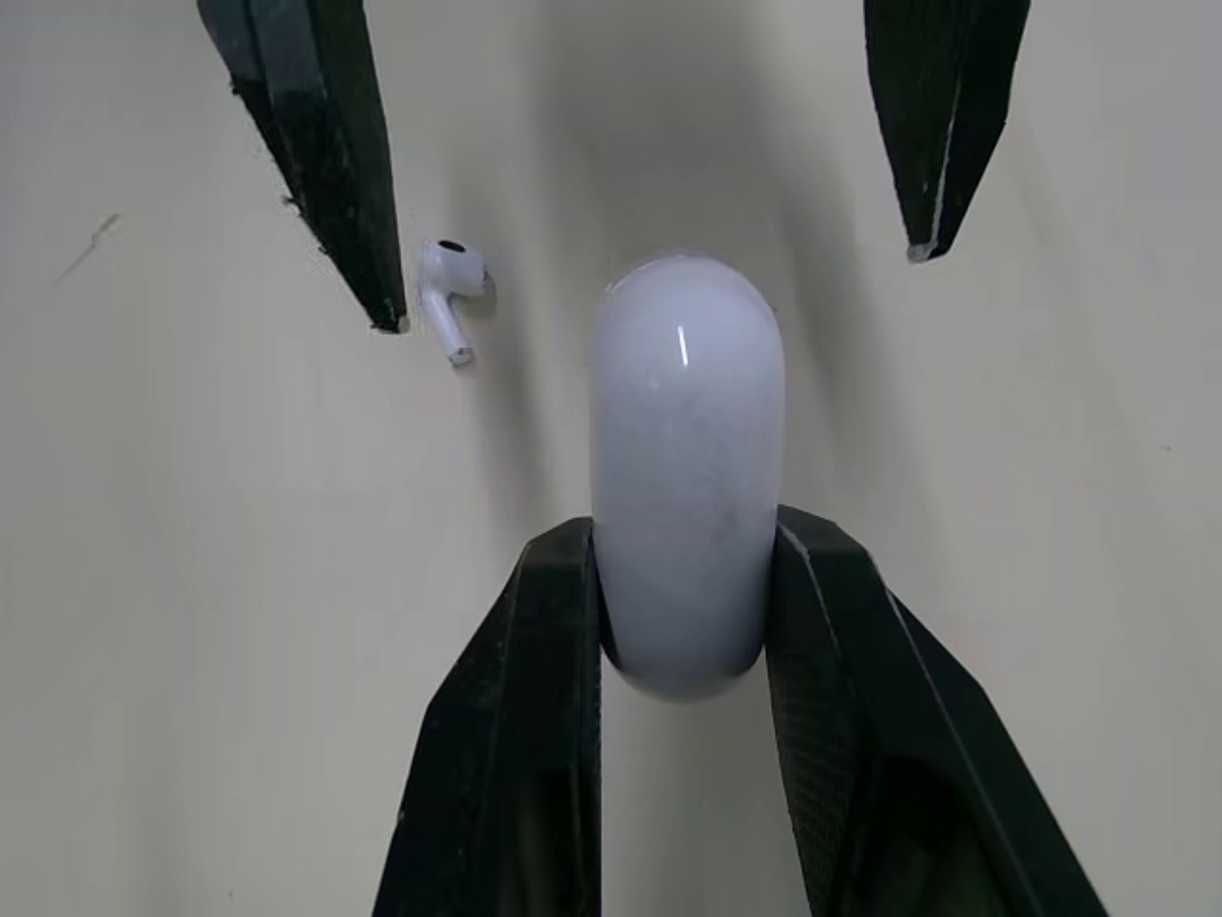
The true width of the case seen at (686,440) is 0.8 in.
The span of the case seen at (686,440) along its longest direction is 1.9 in.
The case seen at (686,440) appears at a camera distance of 3.0 in.
